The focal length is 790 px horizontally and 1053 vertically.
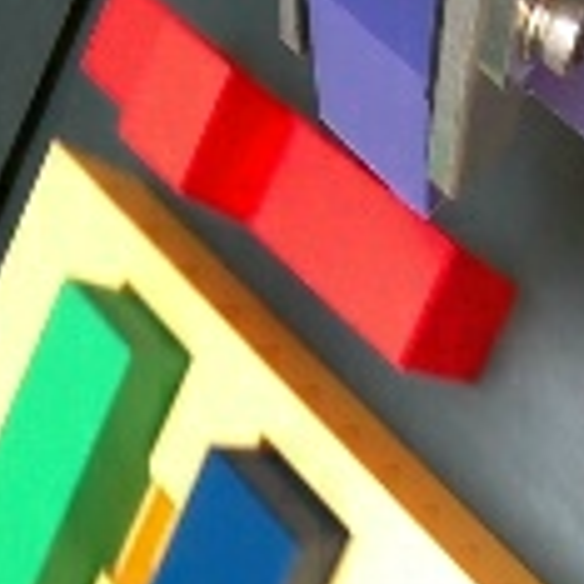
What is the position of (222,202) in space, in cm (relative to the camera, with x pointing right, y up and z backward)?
(-2.1, 2.0, -23.6)

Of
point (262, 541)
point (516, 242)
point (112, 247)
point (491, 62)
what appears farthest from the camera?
point (112, 247)

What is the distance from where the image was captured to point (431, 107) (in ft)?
0.462

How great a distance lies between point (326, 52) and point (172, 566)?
5.00 inches

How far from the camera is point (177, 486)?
0.268 metres

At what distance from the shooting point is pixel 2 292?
321 mm

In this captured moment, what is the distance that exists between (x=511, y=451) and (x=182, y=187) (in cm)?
13.0

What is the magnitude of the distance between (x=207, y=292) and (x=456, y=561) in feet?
0.369

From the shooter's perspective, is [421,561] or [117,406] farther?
[117,406]

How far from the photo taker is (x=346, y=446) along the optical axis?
238mm

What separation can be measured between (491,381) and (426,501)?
1.78 inches

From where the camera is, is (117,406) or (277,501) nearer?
(277,501)

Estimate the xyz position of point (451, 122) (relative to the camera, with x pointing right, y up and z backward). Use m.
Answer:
(0.027, 0.022, -0.130)

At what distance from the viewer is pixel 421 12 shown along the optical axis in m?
0.144

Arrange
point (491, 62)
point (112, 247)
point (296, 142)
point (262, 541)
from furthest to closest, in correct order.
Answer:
point (112, 247) → point (296, 142) → point (262, 541) → point (491, 62)

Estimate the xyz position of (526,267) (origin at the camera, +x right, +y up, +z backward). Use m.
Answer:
(0.082, 0.007, -0.268)

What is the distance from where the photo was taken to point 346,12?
5.71 inches

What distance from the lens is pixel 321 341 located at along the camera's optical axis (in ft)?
1.004

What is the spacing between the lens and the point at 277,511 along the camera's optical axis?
0.726 ft

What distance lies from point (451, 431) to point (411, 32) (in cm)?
15.6

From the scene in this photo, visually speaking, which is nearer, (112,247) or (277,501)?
(277,501)

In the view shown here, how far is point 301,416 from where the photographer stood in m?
0.246

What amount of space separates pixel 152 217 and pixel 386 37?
19.3 centimetres
